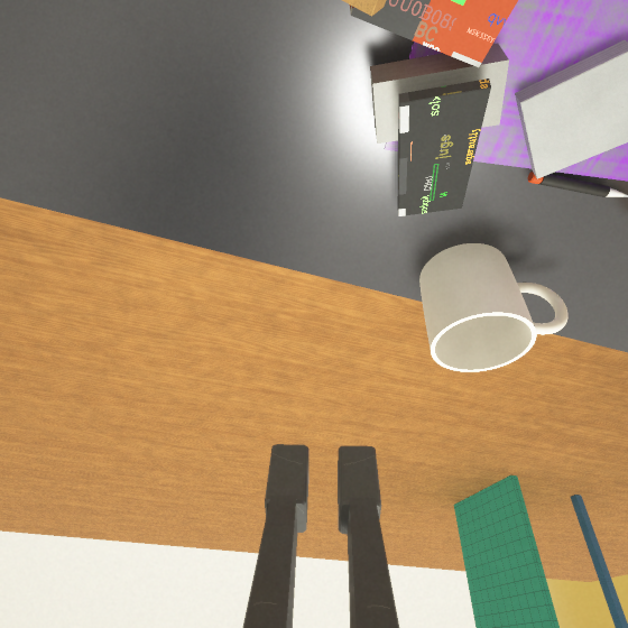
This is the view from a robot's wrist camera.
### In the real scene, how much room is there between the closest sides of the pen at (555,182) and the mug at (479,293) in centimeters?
7

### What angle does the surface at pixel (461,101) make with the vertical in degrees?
71

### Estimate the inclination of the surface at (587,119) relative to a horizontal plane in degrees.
0

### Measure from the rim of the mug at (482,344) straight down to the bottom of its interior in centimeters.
8

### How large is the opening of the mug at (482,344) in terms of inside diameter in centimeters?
8

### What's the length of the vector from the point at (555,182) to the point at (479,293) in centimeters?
10

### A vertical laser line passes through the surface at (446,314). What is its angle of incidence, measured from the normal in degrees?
90

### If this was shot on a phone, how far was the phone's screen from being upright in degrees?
40

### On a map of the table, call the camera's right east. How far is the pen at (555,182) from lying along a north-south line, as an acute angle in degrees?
79

